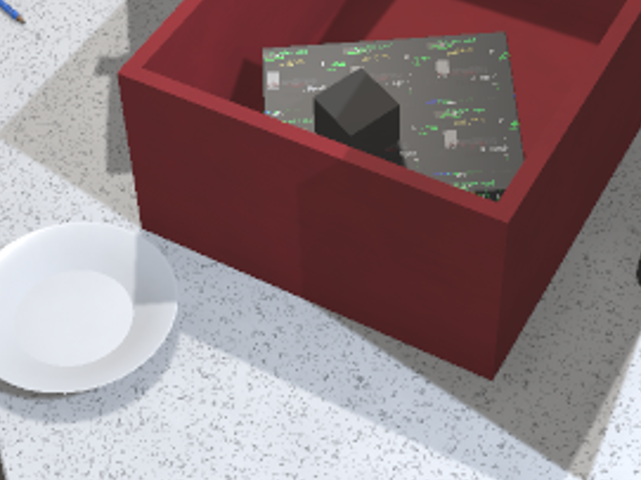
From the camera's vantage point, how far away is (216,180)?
1.105 m

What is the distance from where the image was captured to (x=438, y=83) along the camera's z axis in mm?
1170

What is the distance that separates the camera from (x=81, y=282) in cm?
116.3

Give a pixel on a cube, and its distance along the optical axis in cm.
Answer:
(358, 114), 110.4 cm

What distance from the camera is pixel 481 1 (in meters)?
1.367

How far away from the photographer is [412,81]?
1.173 metres

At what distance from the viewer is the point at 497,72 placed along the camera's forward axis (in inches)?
46.19

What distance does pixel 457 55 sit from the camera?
1183 millimetres
